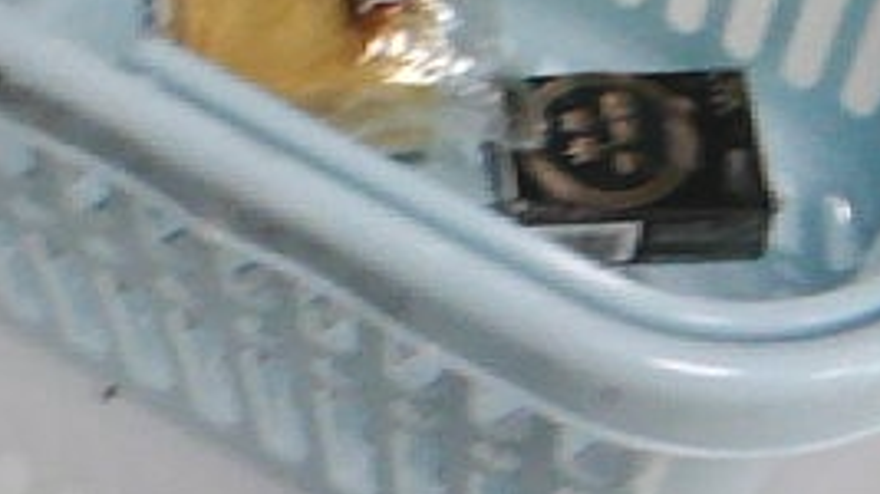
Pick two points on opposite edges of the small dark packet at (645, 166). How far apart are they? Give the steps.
Actual span: about 7.3 cm
Edge pixels: (492, 170), (759, 164)
Span in the image = sqrt((759 - 492)^2 + (170 - 164)^2) = 267 px
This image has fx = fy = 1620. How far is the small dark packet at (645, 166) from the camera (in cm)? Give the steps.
Depth = focal length * actual span / span in the image = 1620 * 7.3 / 267 = 44.3 cm
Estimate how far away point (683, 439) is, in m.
0.235
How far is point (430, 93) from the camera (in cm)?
42.3
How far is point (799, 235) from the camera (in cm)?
46.2
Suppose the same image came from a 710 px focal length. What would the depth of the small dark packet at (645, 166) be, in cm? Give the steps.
Depth = focal length * actual span / span in the image = 710 * 7.3 / 267 = 19.4 cm
